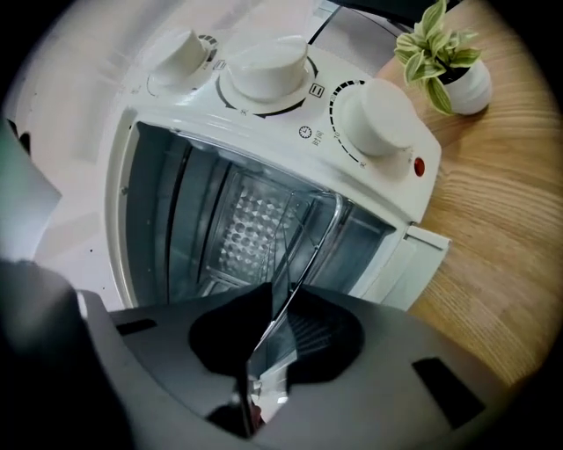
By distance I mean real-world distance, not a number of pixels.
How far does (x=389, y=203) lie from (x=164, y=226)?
0.22 metres

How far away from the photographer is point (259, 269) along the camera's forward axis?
0.35 meters

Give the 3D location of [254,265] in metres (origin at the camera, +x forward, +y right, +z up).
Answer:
(0.352, -0.072, -0.128)

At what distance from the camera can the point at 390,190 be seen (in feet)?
0.20

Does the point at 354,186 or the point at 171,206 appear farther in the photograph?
the point at 171,206

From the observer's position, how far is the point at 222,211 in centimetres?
29.8

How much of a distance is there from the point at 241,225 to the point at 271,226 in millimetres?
74

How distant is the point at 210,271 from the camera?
344 mm

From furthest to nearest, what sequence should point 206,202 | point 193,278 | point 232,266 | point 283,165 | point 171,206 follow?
point 232,266 → point 193,278 → point 206,202 → point 171,206 → point 283,165

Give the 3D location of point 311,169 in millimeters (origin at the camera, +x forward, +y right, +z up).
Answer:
(63, 16, 25)

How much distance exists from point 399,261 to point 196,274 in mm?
387

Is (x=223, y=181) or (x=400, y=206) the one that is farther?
(x=223, y=181)

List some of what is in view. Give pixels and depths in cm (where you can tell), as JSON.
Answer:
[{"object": "back wall", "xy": [251, 225], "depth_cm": 32.2}, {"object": "small red lamp", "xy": [420, 165]}, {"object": "striped-leaf plant", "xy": [444, 53]}]

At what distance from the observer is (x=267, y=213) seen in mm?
316

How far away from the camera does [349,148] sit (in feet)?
0.18

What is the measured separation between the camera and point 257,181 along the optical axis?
292 mm

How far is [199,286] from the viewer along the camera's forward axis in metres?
0.29

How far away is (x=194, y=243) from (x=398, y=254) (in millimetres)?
328
